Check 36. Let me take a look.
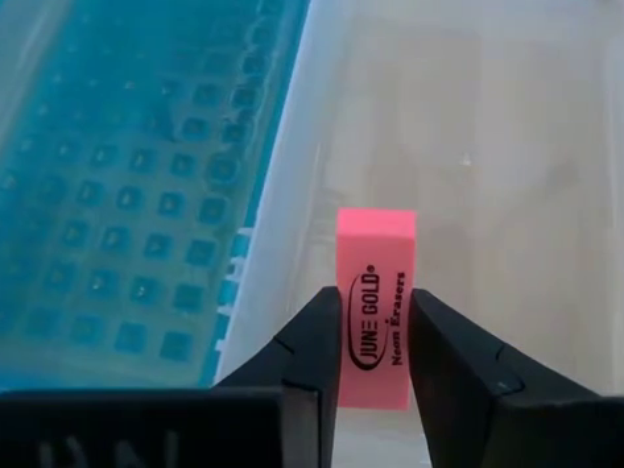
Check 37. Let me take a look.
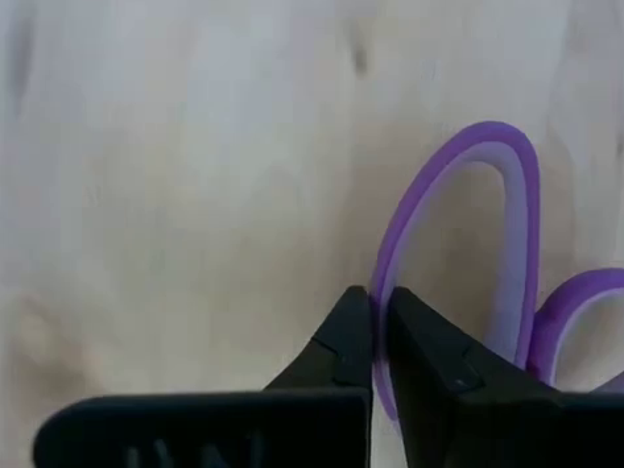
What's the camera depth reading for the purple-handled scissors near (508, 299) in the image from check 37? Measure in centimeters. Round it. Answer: about 11 centimeters
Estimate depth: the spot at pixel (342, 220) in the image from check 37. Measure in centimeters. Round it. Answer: about 11 centimeters
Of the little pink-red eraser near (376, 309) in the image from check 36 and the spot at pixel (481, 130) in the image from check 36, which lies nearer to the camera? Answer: the little pink-red eraser near (376, 309) in the image from check 36
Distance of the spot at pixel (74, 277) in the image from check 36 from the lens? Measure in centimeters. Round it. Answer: about 16 centimeters
